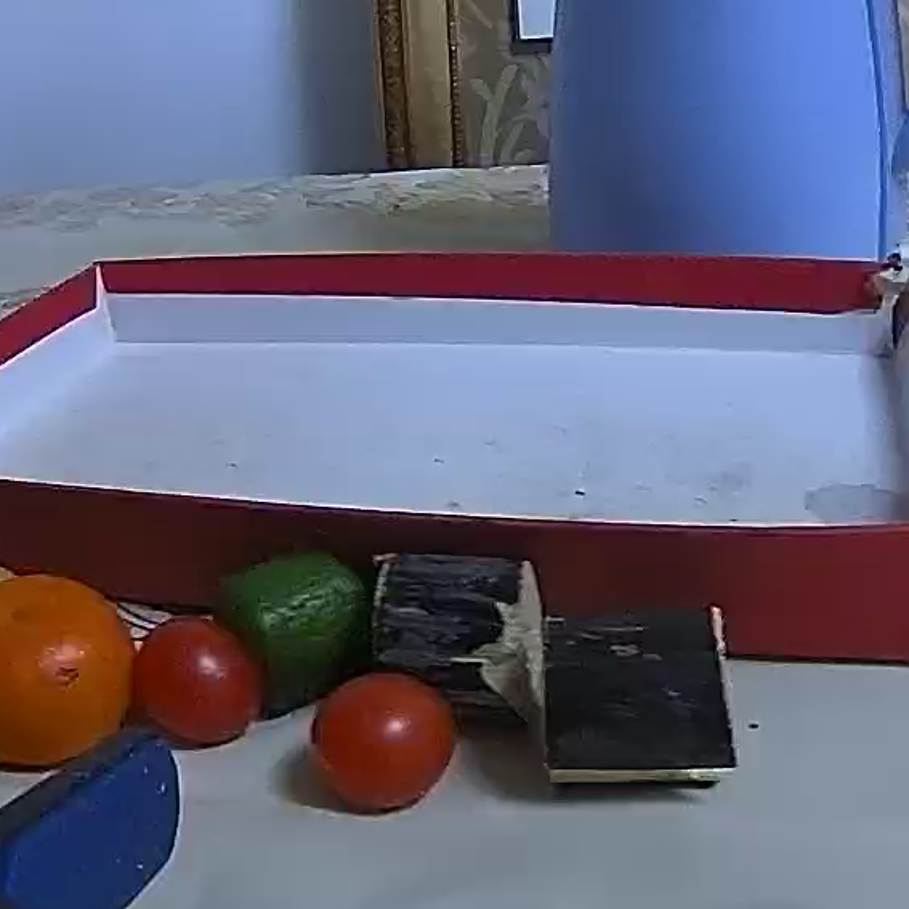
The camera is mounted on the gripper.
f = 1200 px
[request] Suppose the red cherry tomato at pixel (379, 733) gets packed so it sits right over the tall blue kettle. In the photo, does the red cherry tomato at pixel (379, 733) move right or left?
[reply] Right
[request] If two balls were rolled at equal speed straight from the camera, one to the tall blue kettle and one to the red cherry tomato at pixel (379, 733), which object would be hit later, the tall blue kettle or the red cherry tomato at pixel (379, 733)?
[reply] The tall blue kettle
[request] To move the tall blue kettle closer to the middle of the picture, which way would it have to go, left or right?
[reply] Left
[request] Sorting objects by depth in ascending order, with depth measured from the camera, which comes last, the tall blue kettle or the red cherry tomato at pixel (379, 733)?
[reply] The tall blue kettle
